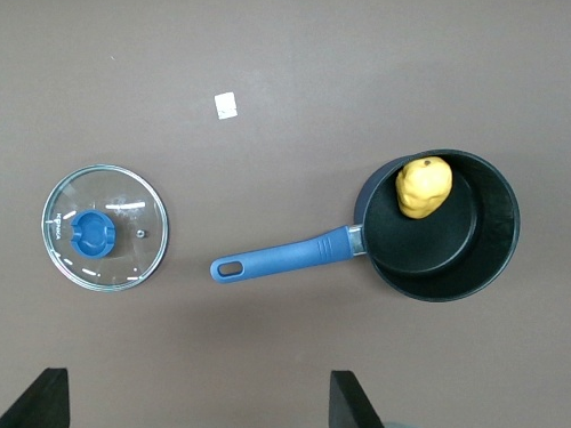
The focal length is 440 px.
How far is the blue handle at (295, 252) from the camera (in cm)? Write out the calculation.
Actual size ≈ 16.1 cm
Opposite edges: (210, 269), (351, 242)
Size in the image = √((351 − 210)² + (269 − 242)²) = 144 px
Depth = focal length × actual size / size in the image = 440 × 16.1 / 144 = 49.2 cm
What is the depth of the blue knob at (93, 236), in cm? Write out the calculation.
Actual size ≈ 6.0 cm
Opposite edges: (93, 210), (93, 258)
Size in the image = 258 − 210 = 48 px
Depth = focal length × actual size / size in the image = 440 × 6.0 / 48 = 55.0 cm
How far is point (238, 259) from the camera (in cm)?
48.8
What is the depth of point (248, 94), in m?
0.564
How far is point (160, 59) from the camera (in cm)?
56.7
